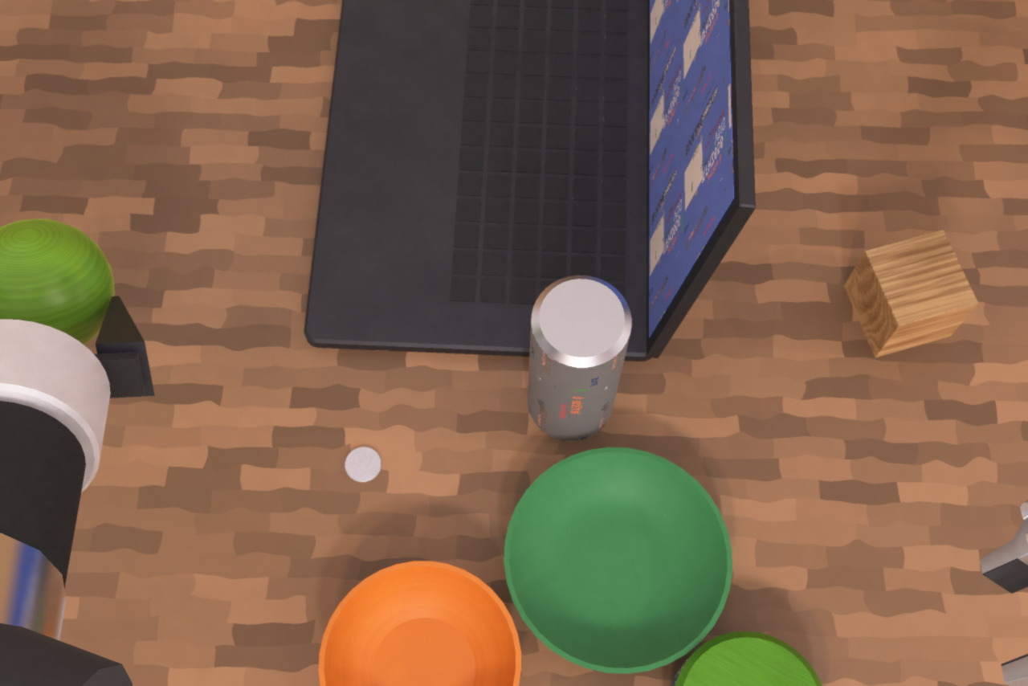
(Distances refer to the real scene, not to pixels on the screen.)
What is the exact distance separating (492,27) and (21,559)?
52.5cm

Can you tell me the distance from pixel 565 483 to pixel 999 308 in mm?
308

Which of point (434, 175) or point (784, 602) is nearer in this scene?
point (784, 602)

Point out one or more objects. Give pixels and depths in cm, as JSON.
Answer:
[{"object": "can", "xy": [577, 356], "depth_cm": 64.7}, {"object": "bowl", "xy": [618, 560], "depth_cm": 73.8}]

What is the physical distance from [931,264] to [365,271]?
351 mm

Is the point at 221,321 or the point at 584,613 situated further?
the point at 221,321

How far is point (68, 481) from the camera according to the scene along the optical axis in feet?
1.740

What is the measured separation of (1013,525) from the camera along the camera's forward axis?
751 millimetres

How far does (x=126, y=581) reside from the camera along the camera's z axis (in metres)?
0.736

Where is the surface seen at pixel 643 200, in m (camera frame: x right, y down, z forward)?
(0.085, -0.094, 0.820)

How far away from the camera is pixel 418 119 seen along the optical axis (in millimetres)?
843

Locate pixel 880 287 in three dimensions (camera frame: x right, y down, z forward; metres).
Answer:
(0.221, -0.034, 0.754)

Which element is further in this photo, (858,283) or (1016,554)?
(858,283)

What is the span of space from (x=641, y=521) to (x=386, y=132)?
31.0cm

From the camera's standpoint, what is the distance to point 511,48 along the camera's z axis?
863 mm

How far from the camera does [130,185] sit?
836 mm

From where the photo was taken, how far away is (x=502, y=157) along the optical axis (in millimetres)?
831

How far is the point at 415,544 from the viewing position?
745 mm
